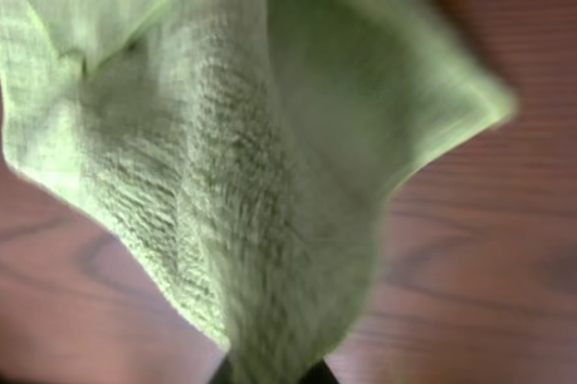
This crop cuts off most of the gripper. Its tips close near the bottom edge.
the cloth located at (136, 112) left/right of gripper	left
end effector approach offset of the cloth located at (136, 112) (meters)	0.145
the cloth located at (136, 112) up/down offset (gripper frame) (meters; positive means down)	-0.036
